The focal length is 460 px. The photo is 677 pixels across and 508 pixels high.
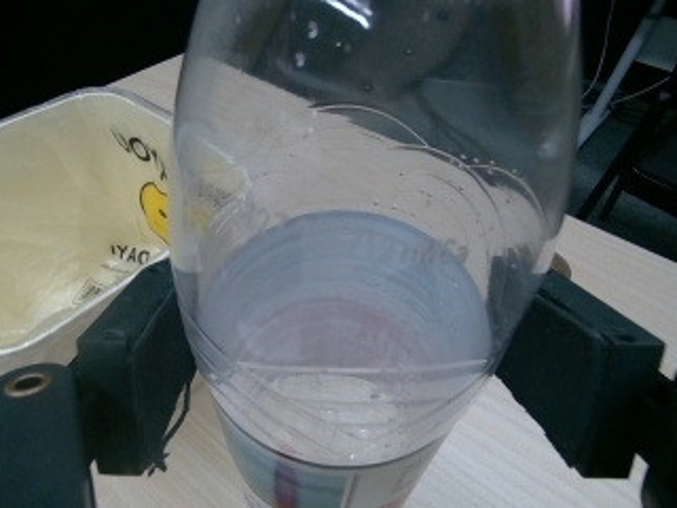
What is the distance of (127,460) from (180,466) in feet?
0.78

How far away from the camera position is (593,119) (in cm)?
173.9

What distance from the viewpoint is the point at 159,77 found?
58.8 cm

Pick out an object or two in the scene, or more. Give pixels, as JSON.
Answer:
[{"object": "bottle", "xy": [352, 295]}]

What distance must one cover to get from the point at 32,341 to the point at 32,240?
0.17m

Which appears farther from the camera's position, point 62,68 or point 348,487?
point 62,68

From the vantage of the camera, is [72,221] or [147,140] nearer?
[147,140]

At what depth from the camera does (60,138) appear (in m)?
0.29

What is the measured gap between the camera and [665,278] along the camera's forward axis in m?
0.43

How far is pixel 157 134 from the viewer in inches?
11.47

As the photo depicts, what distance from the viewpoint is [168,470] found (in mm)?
274

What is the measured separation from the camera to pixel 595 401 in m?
0.07

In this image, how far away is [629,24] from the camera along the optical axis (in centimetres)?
167.0

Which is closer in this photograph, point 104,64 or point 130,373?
point 130,373

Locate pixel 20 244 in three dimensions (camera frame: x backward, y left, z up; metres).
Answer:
(-0.299, 0.220, 0.007)

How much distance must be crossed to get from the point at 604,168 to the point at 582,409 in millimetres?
1770

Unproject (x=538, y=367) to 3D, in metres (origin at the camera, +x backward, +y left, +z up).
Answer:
(-0.087, -0.036, -0.021)

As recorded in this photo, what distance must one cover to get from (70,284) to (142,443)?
326 millimetres
